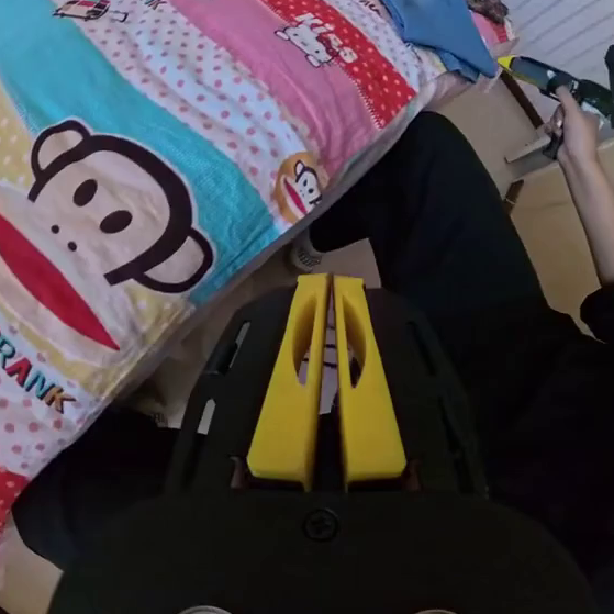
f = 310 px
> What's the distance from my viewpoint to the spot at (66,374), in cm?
About 18.9 cm.
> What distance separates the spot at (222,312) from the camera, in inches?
About 31.5 in.
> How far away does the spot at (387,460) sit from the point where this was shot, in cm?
About 6.3 cm.
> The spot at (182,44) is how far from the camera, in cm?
About 23.1 cm.
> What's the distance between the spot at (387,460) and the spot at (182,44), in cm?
About 37.3 cm.
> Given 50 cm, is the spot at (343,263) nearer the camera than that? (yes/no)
No.
